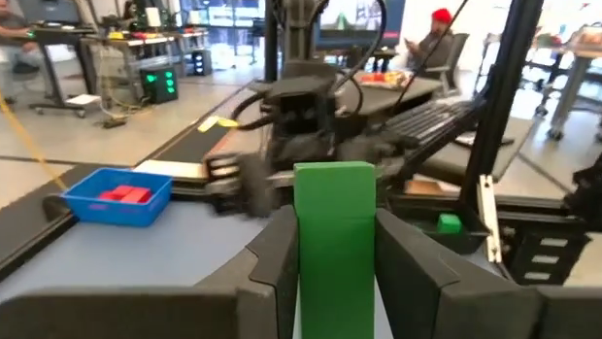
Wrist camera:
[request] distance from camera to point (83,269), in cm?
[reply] 46 centimetres
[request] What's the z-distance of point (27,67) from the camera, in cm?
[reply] 376 centimetres
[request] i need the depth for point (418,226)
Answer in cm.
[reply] 57 centimetres
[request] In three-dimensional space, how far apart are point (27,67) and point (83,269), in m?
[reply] 4.61 metres
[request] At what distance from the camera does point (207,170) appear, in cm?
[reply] 30 centimetres
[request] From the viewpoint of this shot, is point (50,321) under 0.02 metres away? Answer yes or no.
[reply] no
